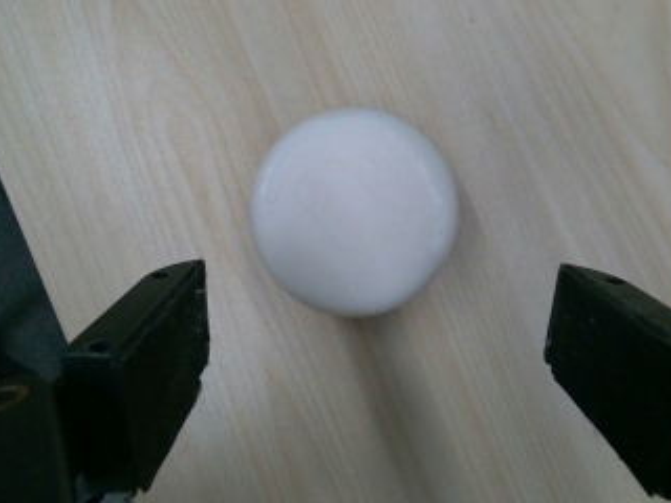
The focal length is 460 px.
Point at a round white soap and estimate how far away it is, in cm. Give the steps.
Location: (353, 214)
Opposite edges: (280, 284), (425, 139)
Size in the image = √((425 - 280)² + (284 - 139)²) = 205 px
Actual size ≈ 6.4 cm
Distance = focal length · actual size / size in the image = 460 · 6.4 / 205 = 14.4 cm
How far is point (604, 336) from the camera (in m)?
0.079
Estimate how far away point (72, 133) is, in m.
0.173
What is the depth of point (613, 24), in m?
0.170
